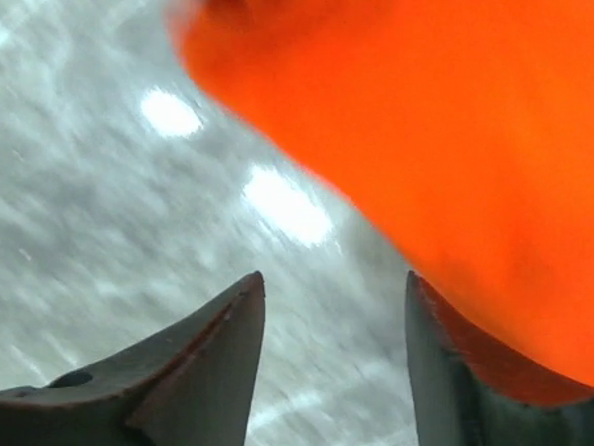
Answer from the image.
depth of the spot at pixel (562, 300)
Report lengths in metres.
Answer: around 0.171 m
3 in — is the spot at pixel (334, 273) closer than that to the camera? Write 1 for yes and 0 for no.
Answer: 0
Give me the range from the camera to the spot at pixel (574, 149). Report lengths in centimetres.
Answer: around 16.2 cm
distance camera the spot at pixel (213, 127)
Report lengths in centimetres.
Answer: around 21.1 cm
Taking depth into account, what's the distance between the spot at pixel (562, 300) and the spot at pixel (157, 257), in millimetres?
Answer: around 161 mm
